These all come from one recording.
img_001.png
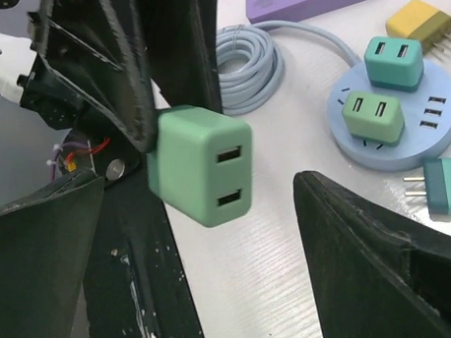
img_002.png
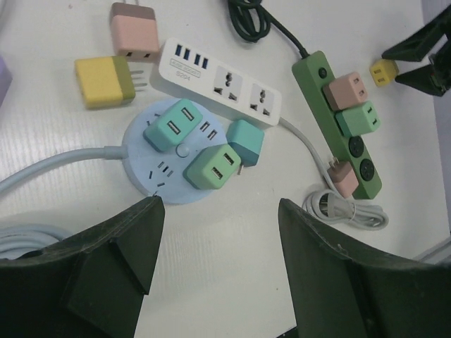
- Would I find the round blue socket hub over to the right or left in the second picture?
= left
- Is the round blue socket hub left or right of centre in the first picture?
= right
